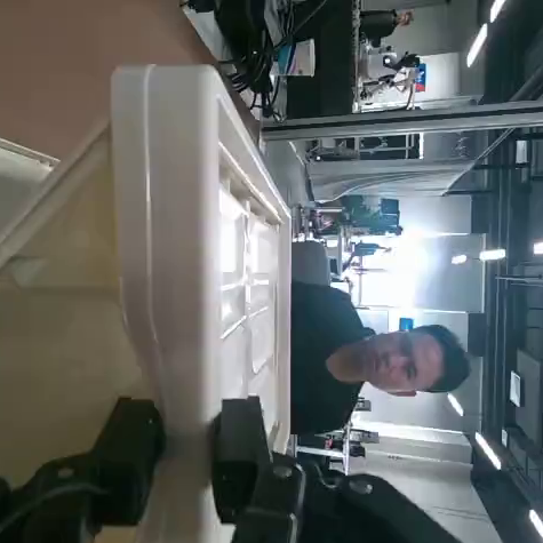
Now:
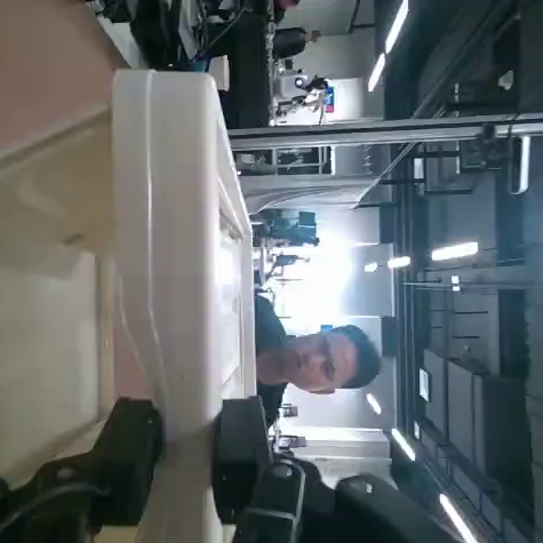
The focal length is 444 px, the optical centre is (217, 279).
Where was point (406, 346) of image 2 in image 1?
[496, 346]
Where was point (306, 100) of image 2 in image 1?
[395, 79]
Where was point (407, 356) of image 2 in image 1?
[497, 356]
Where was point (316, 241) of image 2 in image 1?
[398, 230]
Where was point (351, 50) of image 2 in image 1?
[449, 22]
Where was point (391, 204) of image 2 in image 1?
[486, 191]
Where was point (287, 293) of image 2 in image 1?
[365, 283]
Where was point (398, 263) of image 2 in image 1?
[491, 256]
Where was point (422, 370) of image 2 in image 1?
[514, 373]
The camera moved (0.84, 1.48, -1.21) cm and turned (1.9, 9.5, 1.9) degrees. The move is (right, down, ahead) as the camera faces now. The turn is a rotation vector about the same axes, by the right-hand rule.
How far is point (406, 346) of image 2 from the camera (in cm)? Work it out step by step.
Match in image 1: (496, 346)
Lens distortion: small
With the camera's turn undone = (496, 346) rotated by (-1.9, -9.5, -1.9) degrees = (405, 348)
Disparity in y = 348 - 346 = 2 px, too small to triangulate
Estimated depth ≈ 631.9 cm
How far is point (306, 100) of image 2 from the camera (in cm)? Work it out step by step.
Match in image 1: (395, 79)
Lens distortion: small
With the camera's turn undone = (395, 79) rotated by (-1.9, -9.5, -1.9) degrees = (306, 101)
Disparity in y = 101 - 100 = 1 px, too small to triangulate
Estimated depth ≈ 531.9 cm
